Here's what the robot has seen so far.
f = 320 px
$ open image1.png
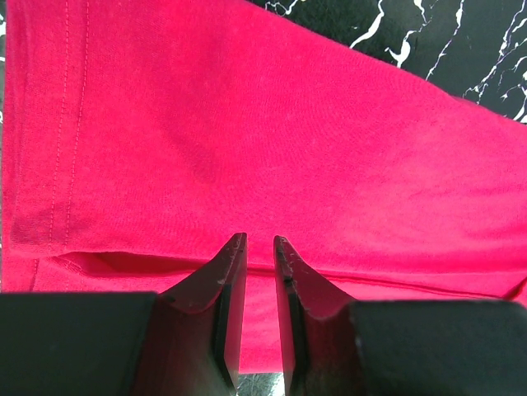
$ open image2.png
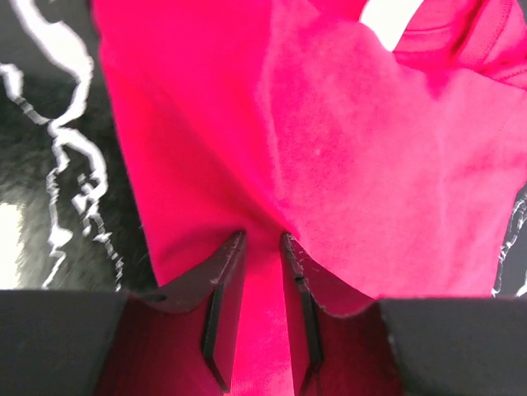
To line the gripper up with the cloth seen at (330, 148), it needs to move 32 millimetres to the right.
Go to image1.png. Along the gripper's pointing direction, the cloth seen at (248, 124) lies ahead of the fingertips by 58 millimetres.
